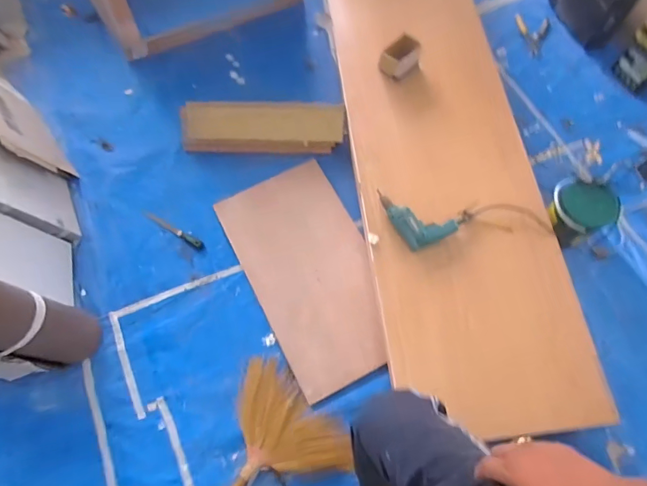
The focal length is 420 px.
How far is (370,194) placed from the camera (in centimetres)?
147.2

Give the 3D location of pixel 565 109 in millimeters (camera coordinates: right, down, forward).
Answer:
(1030, -568, 1804)

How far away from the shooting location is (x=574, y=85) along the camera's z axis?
71.48 inches

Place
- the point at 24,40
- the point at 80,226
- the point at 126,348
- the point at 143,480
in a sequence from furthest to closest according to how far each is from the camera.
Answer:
1. the point at 24,40
2. the point at 80,226
3. the point at 126,348
4. the point at 143,480

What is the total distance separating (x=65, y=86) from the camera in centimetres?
194.9

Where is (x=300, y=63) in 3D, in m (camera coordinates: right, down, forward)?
(-0.110, -0.849, 2.007)

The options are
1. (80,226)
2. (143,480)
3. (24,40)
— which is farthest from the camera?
(24,40)

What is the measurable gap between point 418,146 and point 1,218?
1.407 m

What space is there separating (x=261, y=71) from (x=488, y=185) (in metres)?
1.158

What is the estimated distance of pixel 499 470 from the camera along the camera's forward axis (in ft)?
1.572

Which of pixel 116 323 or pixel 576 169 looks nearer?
pixel 116 323

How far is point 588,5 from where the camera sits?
5.875 ft

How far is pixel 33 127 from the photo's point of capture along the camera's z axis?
1713mm

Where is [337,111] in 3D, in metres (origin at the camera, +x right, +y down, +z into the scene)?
(0.054, -0.516, 1.667)

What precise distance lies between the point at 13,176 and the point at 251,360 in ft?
3.354

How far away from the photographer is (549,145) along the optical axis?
172.0 cm

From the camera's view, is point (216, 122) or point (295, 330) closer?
point (295, 330)

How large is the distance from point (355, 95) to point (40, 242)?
1.256 metres

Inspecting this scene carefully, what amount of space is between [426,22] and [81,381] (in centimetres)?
193.3

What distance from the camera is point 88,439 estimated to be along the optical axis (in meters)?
1.449

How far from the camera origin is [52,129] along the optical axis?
1.845 m

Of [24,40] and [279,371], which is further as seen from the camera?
[24,40]

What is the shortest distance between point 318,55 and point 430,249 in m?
1.180
